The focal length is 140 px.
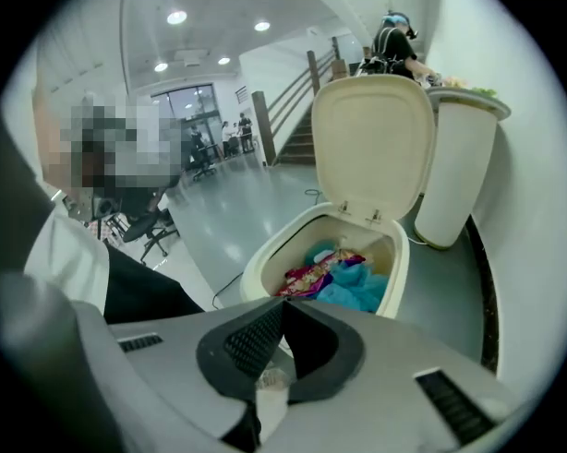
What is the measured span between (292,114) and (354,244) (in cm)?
328.4

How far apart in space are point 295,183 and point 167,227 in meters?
1.963

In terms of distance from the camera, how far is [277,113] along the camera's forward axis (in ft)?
7.477

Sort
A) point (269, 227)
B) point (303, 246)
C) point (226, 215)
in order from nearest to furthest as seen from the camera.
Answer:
point (303, 246)
point (269, 227)
point (226, 215)

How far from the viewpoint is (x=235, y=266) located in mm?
787

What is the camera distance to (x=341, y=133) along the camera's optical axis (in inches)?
8.37

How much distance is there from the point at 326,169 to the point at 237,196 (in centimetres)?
149.1

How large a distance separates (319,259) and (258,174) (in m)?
2.117

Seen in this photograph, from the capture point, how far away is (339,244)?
1.110ft

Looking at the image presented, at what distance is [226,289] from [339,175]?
0.724 meters

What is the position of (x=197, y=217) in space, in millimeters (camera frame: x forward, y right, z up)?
(1398, -958, 102)

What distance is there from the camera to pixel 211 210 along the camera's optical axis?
56.81 inches

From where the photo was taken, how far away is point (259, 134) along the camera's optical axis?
7.392 feet

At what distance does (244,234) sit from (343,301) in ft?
3.013

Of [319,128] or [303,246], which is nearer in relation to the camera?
[319,128]

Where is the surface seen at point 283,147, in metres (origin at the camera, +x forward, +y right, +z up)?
(2.587, 0.011, 1.605)

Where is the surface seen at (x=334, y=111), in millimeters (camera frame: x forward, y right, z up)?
(196, 91, 204)

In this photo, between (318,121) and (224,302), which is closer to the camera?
(318,121)

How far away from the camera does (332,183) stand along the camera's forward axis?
11.08 inches

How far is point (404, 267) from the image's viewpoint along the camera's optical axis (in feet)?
0.505

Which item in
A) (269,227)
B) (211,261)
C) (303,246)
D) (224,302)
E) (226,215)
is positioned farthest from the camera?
(226,215)

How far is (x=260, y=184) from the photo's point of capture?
1.765m

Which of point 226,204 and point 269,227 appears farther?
point 226,204
